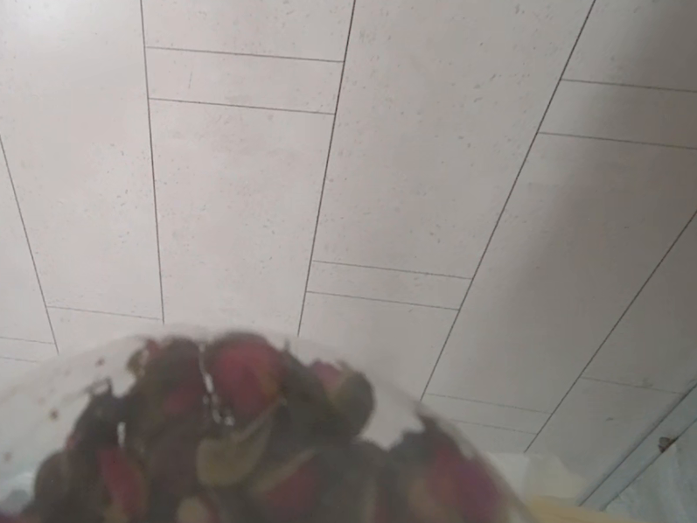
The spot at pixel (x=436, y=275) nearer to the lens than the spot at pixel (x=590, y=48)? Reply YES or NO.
NO.

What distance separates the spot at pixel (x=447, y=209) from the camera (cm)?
45.8cm.

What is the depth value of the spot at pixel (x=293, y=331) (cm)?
55.2cm.

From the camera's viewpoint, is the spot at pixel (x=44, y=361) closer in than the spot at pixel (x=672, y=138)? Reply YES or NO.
NO.

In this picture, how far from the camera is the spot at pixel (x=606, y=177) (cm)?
44.4cm.

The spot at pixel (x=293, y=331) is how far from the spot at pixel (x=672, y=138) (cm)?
31.4cm.

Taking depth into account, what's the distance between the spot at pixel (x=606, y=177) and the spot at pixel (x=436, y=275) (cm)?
13.5cm.

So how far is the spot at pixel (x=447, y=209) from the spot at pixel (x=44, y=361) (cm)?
43.5cm.

